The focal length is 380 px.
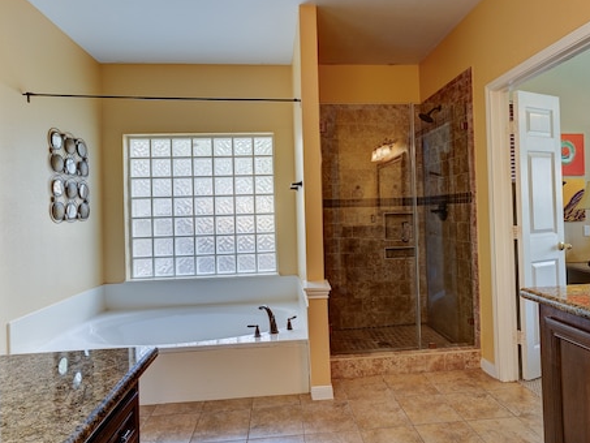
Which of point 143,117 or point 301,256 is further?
point 143,117

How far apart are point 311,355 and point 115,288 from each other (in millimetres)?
2115

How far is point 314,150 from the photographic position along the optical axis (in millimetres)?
2597

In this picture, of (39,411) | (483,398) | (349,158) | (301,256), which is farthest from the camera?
(349,158)

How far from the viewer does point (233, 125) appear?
3784 millimetres

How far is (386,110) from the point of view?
3746 mm

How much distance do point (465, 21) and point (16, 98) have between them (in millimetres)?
3208

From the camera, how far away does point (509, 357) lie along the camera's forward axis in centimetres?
265

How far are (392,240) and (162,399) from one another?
239 cm

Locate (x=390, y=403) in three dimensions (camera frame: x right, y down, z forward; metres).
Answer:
(0.61, 1.15, 2.46)

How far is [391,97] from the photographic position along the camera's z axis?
382 cm

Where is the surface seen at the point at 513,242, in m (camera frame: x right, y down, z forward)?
(1.52, 0.15, 2.60)

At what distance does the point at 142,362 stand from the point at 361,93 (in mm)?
3380

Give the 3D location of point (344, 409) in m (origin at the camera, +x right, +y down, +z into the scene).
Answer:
(0.31, 1.16, 2.41)

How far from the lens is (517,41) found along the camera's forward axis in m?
2.25

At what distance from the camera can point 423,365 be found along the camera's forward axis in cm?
293

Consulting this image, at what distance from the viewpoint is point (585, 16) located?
1.75 meters

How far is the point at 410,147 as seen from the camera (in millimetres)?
3621

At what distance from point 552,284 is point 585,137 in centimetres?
158

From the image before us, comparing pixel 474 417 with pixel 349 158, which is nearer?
pixel 474 417

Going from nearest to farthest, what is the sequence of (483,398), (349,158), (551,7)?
(551,7) < (483,398) < (349,158)

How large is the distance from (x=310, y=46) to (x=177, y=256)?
2336mm

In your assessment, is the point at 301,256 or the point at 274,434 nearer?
the point at 274,434
